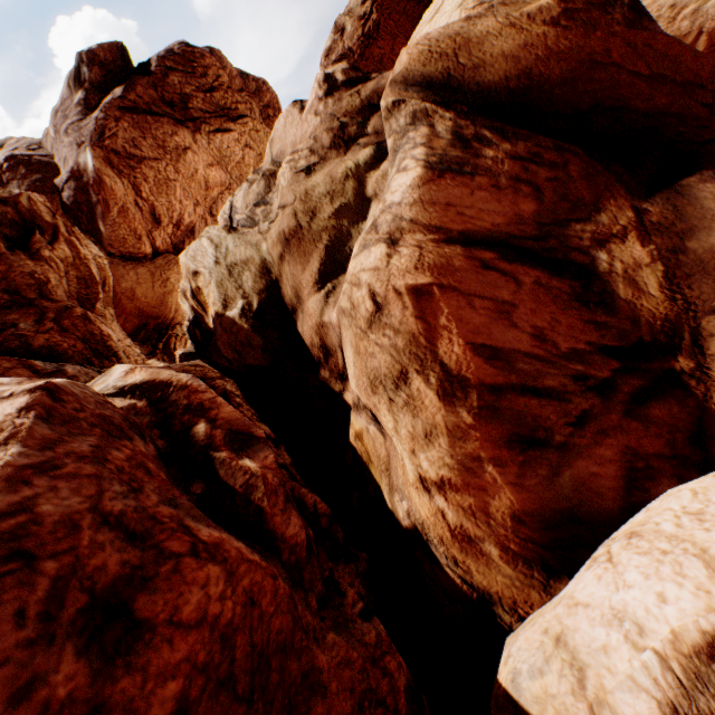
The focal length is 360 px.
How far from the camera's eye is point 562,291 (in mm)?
5312

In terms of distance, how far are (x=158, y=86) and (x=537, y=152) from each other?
30507mm

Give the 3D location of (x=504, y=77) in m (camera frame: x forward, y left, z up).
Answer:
(5.98, -2.46, 4.68)

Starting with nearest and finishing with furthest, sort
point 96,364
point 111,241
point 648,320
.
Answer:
1. point 648,320
2. point 96,364
3. point 111,241

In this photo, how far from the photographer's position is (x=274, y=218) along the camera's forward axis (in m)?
9.35

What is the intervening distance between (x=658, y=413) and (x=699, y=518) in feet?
7.94

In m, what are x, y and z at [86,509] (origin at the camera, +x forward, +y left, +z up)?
(2.28, 1.73, -0.97)

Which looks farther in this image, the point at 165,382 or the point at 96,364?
the point at 96,364

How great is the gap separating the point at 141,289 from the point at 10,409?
25.0 m

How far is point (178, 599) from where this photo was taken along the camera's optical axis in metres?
2.39

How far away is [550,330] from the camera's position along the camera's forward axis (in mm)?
4914

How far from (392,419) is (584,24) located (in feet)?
23.6

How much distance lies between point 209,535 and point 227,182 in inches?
1183

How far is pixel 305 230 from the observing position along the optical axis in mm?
7719

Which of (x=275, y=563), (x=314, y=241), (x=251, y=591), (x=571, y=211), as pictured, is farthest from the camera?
(x=314, y=241)

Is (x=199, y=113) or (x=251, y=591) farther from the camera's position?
(x=199, y=113)

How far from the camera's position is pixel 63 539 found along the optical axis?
2055 mm

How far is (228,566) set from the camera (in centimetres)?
281

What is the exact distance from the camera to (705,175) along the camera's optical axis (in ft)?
18.2

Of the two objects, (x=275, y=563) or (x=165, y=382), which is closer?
(x=275, y=563)

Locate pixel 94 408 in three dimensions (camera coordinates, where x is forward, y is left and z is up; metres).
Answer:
(3.36, 2.47, -0.48)

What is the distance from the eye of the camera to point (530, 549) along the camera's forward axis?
4238 mm

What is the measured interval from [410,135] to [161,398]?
5.88 metres
